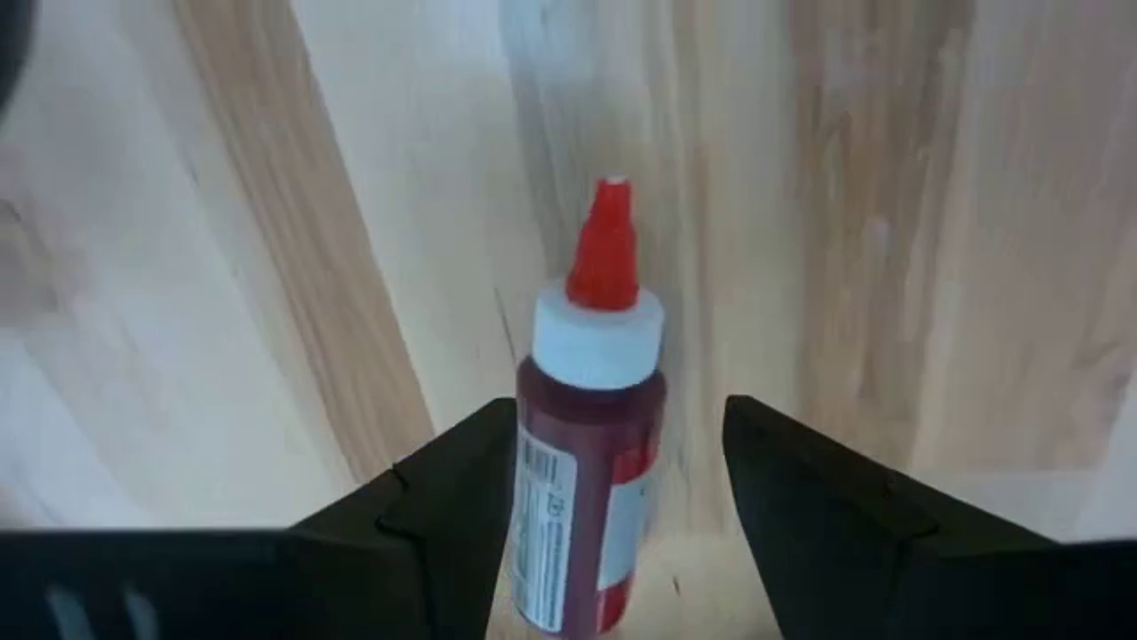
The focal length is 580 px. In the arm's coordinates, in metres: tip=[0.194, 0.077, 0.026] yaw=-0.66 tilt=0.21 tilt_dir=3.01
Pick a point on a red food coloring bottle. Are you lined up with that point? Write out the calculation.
Red food coloring bottle: pixel (590, 466)
Where the gripper would land: (625, 425)
Offset right in the image ≈ -0.007 m
Offset up in the image ≈ -0.008 m
Image right, in the arm's axes = (cos(yaw), sin(yaw)) = (cos(-0.66), sin(-0.66)) = (0.790, -0.613)
Image up, in the arm's axes = (-sin(yaw), cos(yaw)) = (0.613, 0.790)
Move = offset right × image right + offset up × image up = -0.007 × (0.790, -0.613) + (-0.008) × (0.613, 0.790) = (-0.010, -0.002) m
Goal = tip + move = (0.194, 0.077) + (-0.010, -0.002) = (0.184, 0.075) m
Length of the move = √((-0.010)² + (-0.002)²) = 0.010 m
Lined up (within 0.02 m)? 0.010 < 0.02, so yes
